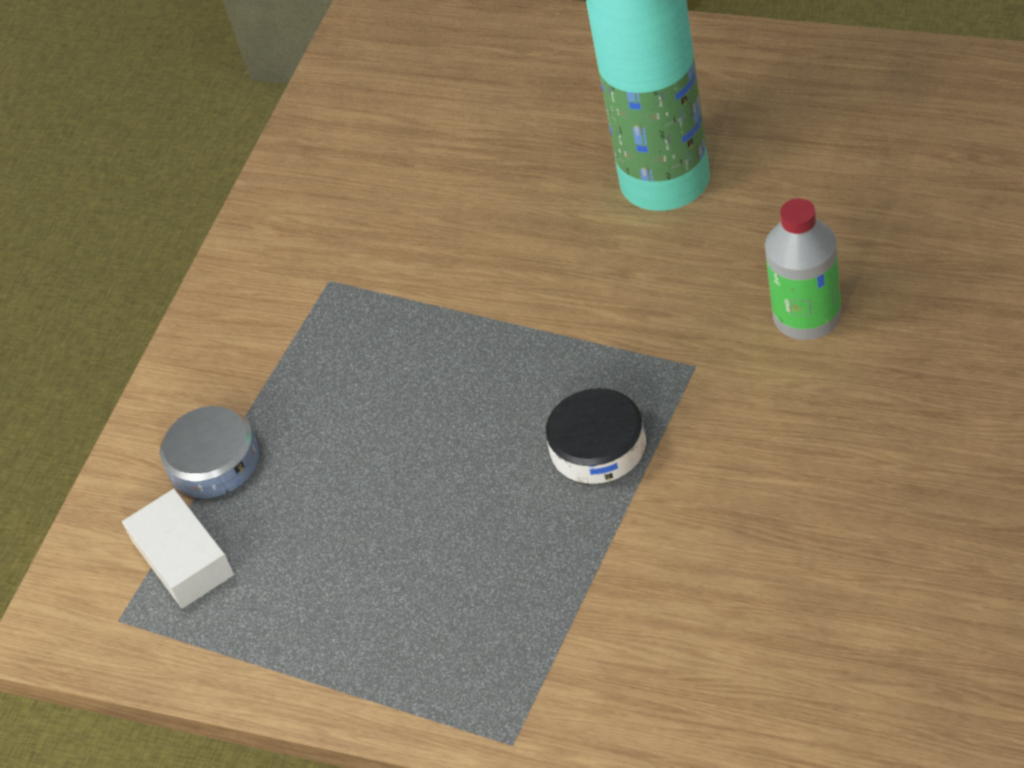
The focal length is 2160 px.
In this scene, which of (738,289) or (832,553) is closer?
(832,553)

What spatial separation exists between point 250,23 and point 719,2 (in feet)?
2.552

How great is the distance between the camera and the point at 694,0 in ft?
11.754

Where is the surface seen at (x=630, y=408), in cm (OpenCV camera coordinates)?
(10.3, 2.1, 187.6)

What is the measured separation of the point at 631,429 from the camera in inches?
73.28

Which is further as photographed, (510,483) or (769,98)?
(769,98)

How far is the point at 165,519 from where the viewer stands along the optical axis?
188.7 centimetres

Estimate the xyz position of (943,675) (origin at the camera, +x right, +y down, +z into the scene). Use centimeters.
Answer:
(34.0, 22.9, 170.0)

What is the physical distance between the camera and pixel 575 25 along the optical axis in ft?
7.403

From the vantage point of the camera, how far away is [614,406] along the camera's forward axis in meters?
1.881

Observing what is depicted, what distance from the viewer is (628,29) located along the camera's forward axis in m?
1.893

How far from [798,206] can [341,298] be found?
0.465 metres

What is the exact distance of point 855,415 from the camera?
6.152ft

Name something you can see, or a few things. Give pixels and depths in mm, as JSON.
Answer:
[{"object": "bottle", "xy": [803, 273], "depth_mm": 1869}, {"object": "can", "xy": [595, 436], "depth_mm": 1863}]

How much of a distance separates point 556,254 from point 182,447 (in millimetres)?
401

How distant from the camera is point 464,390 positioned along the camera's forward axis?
196.7 cm

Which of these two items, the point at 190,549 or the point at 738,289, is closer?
the point at 190,549

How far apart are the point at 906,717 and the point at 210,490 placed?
0.645 meters
